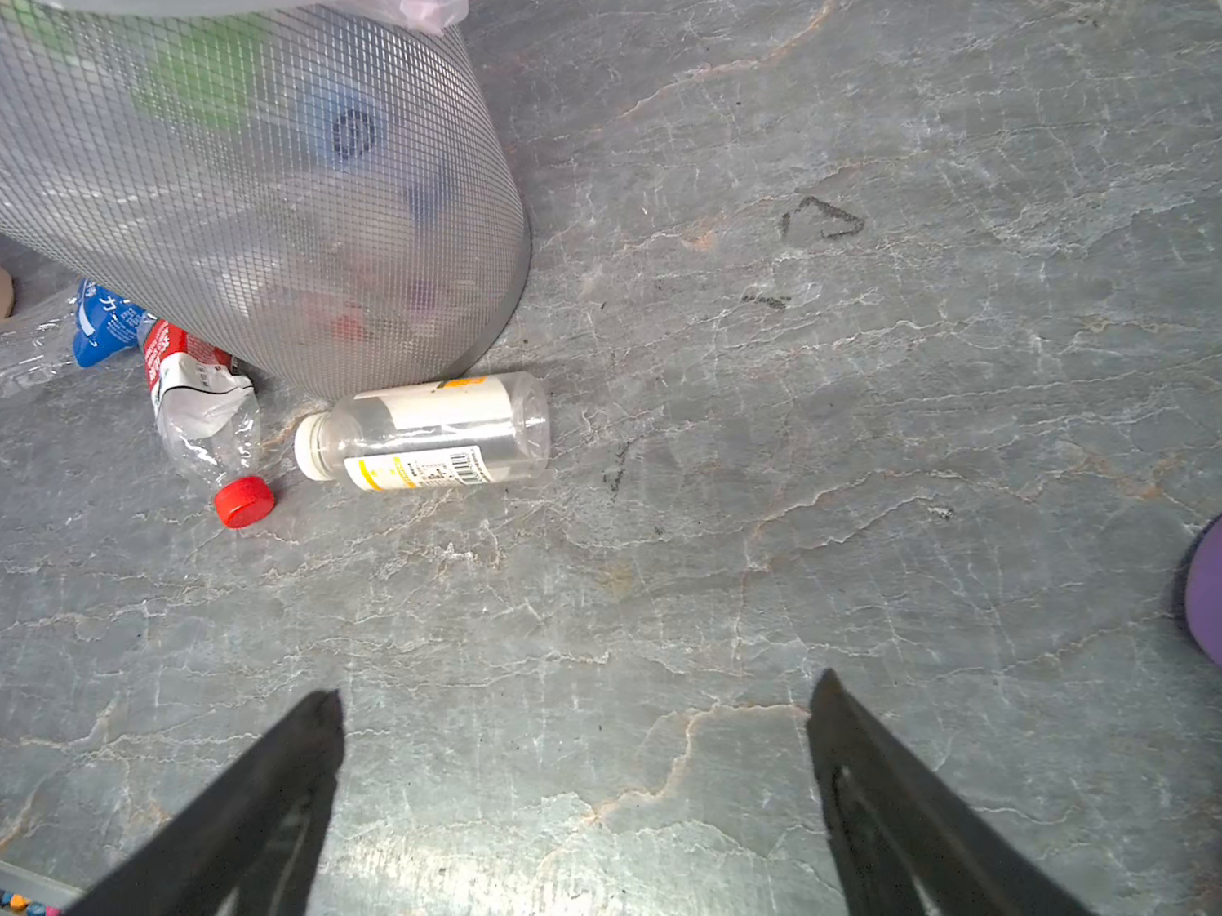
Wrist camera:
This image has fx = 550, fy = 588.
Turning the image 90 degrees counterclockwise, in which half would the red cap at (242, 502) land, bottom or top?
1: top
2: bottom
2

If the image were rotated 90 degrees clockwise, would the white-capped bottle at (465, 431) be above or below the red cap at (242, 502)?
1: below
2: above
1

